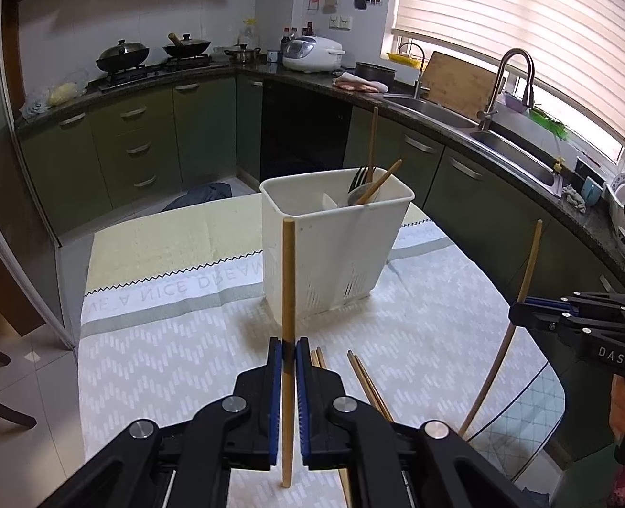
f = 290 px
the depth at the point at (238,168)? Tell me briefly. 194.4 centimetres or so.
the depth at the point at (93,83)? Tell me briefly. 117.4 centimetres or so.
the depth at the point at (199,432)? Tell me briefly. 6.0 centimetres or so.
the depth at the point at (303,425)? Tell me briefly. 7.4 centimetres or so.
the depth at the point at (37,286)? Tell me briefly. 77.3 centimetres or so.
